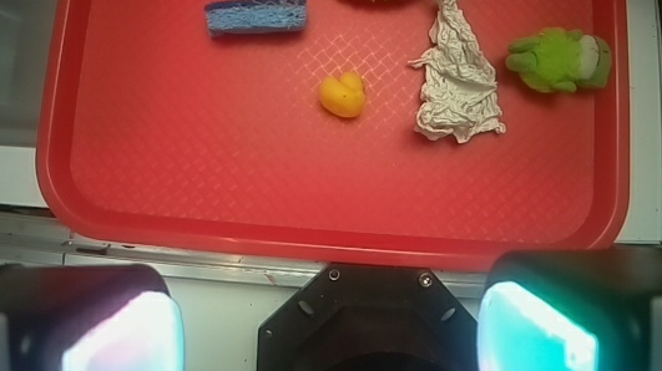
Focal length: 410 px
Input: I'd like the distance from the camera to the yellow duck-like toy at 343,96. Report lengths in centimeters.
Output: 27.9
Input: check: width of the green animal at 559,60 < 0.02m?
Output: nope
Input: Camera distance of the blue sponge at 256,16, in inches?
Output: 11.2
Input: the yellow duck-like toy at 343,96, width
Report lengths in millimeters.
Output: 32
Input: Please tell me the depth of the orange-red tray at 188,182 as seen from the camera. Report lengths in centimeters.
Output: 29.4
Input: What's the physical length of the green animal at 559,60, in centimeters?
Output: 7.2
